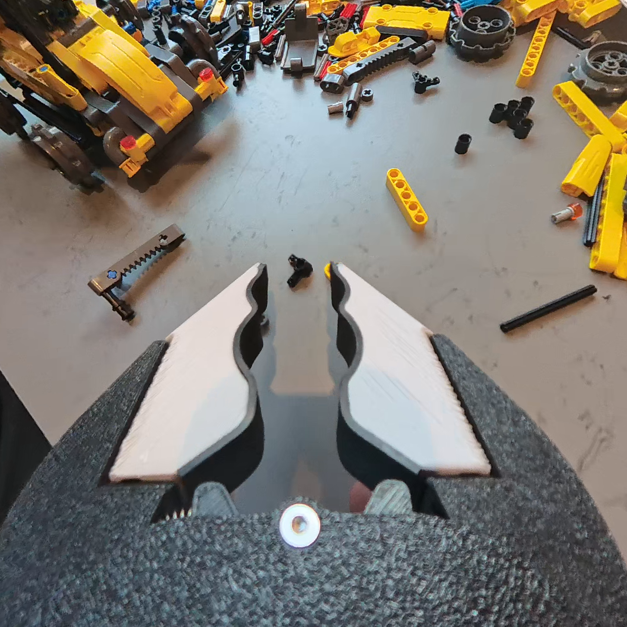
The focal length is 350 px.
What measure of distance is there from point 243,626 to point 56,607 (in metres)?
0.024

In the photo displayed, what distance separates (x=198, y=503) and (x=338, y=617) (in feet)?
0.088

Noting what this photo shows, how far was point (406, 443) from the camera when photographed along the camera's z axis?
0.069 metres

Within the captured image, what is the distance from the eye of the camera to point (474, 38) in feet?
0.722

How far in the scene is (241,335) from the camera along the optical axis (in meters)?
0.096

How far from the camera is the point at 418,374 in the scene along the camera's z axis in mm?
85

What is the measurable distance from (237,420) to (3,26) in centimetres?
28.3

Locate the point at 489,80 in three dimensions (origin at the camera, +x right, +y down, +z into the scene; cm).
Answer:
(11.2, -14.8, 22.2)

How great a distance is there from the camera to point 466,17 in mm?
229

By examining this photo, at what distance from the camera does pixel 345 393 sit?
0.080 m

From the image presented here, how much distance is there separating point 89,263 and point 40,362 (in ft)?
0.196

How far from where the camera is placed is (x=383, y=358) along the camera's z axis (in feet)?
0.294

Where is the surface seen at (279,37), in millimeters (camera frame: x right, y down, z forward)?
(-27, -205, 252)

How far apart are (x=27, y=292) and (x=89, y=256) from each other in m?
0.039

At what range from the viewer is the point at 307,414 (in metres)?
0.158

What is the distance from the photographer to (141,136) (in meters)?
0.191

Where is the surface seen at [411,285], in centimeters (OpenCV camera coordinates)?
(4.8, -1.4, 17.6)

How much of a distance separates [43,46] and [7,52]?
55mm
